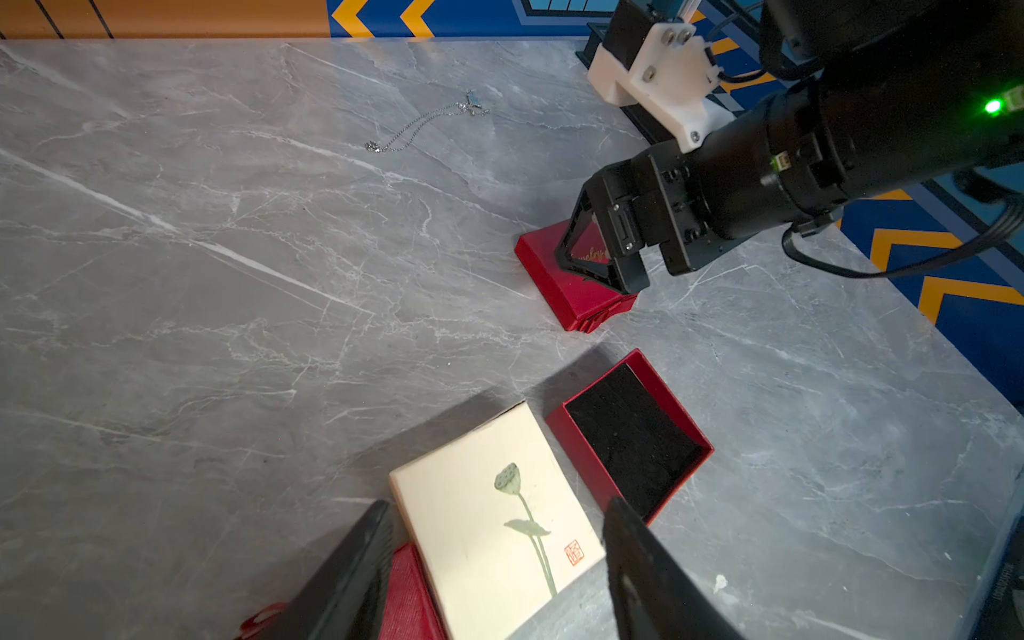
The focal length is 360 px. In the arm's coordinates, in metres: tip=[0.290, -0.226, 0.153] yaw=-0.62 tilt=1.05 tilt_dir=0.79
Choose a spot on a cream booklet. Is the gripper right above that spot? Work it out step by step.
Cream booklet: pixel (503, 534)
Where the gripper would land: (447, 533)
Offset right in the picture ≈ 0.029 m
Offset up in the picture ≈ 0.000 m
Picture right, in the arm's axes = (cos(yaw), sin(yaw)) = (cos(-0.62), sin(-0.62)) = (0.814, -0.581)
Picture up, in the arm's axes = (-sin(yaw), cos(yaw)) = (0.581, 0.814)
Move = offset right · picture right + offset up · picture up = 0.029 · (0.814, -0.581) + 0.000 · (0.581, 0.814) = (0.024, -0.017) m
Target = tip + move = (0.290, -0.226) + (0.024, -0.017) = (0.314, -0.243) m
Length of the move = √(0.024² + (-0.017)²) = 0.029 m
Lined up (within 0.02 m)? 0.029 ≥ 0.02, so no
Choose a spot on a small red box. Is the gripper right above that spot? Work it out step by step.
Small red box: pixel (563, 425)
Where the gripper would land: (447, 533)
Offset right in the picture ≈ 0.077 m
Offset up in the picture ≈ 0.061 m
Picture right, in the arm's axes = (cos(yaw), sin(yaw)) = (cos(-0.62), sin(-0.62)) = (0.814, -0.581)
Picture up, in the arm's axes = (-sin(yaw), cos(yaw)) = (0.581, 0.814)
Move = offset right · picture right + offset up · picture up = 0.077 · (0.814, -0.581) + 0.061 · (0.581, 0.814) = (0.098, 0.005) m
Target = tip + move = (0.290, -0.226) + (0.098, 0.005) = (0.388, -0.221) m
Length of the move = √(0.098² + 0.005²) = 0.098 m
Lined up (within 0.02 m)? 0.098 ≥ 0.02, so no
